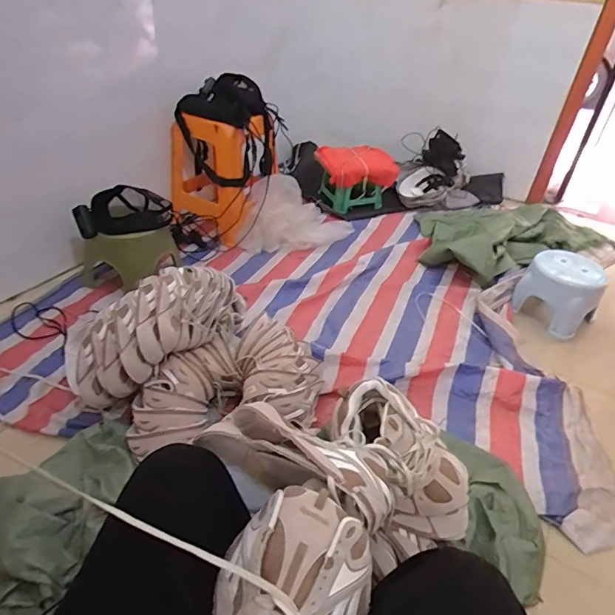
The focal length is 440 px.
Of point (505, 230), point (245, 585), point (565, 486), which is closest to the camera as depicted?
point (245, 585)

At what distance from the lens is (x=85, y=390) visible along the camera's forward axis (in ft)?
3.71

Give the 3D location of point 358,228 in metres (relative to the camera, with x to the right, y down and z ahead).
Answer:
(0.271, -0.419, 2.300)

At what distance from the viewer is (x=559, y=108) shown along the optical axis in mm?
2319

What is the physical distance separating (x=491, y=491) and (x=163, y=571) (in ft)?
2.53

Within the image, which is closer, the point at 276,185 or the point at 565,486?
the point at 565,486

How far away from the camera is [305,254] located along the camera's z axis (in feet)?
6.46

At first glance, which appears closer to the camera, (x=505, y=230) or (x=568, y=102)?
(x=505, y=230)

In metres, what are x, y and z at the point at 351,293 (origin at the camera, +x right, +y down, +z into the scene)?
(0.174, -0.057, 1.722)

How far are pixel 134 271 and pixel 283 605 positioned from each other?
5.330ft

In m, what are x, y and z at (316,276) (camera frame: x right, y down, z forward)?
(0.035, -0.128, 1.777)

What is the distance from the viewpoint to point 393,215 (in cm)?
230.0

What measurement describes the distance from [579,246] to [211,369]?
1.90 metres

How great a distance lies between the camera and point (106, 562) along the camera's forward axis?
0.52 metres

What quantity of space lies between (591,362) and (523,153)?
4.949ft

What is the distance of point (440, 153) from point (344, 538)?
2402mm

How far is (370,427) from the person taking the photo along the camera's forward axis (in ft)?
2.72

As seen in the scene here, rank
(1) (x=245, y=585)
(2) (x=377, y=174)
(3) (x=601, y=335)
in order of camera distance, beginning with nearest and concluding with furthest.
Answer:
1. (1) (x=245, y=585)
2. (3) (x=601, y=335)
3. (2) (x=377, y=174)

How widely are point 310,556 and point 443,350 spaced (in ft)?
3.55

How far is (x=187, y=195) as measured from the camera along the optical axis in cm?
243.6

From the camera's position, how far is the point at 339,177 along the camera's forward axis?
2.19 m

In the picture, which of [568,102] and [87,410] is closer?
[87,410]

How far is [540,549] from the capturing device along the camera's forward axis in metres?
0.93
